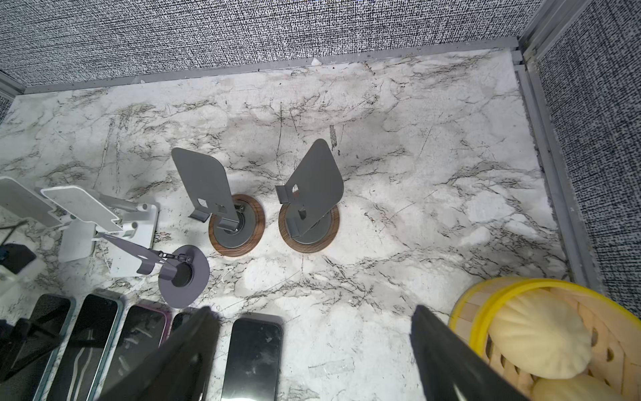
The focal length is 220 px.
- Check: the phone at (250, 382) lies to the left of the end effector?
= Yes.
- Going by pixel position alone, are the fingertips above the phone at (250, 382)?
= Yes.
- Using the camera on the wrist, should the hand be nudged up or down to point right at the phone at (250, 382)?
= down
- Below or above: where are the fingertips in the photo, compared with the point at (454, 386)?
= Above.
